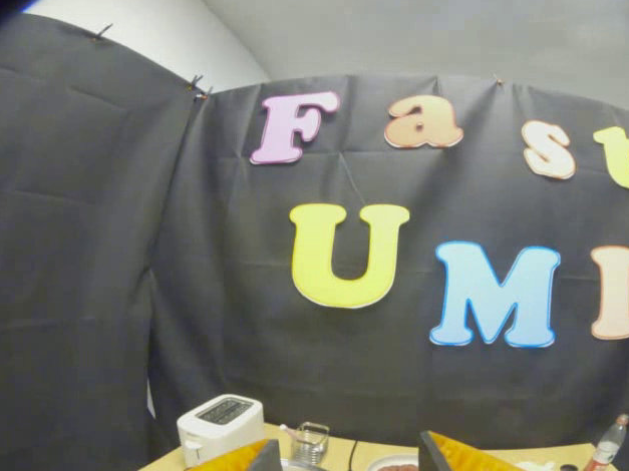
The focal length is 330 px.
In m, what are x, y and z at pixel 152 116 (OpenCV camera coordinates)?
(-0.814, -0.705, 1.369)

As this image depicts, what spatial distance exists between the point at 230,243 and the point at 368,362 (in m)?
0.624

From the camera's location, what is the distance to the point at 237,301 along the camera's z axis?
100.9cm

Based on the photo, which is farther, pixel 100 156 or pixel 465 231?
pixel 100 156

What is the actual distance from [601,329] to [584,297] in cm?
14.3

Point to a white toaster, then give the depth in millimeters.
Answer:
[220, 426], 578 millimeters

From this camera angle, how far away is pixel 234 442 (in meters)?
0.569

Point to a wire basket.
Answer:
(310, 441)

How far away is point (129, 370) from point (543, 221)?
1667mm

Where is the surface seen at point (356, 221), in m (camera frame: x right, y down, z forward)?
(0.124, -0.047, 0.948)

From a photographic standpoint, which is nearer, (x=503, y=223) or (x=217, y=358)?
(x=503, y=223)

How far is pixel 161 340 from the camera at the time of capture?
1.083 m

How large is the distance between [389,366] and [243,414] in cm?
44.1

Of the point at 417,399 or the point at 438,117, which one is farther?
the point at 438,117

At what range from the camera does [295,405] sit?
0.880 metres

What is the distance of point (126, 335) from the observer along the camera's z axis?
1.114m

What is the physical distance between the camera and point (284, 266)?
98.4cm

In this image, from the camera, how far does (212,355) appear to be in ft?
3.282

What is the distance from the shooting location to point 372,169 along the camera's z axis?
967 millimetres
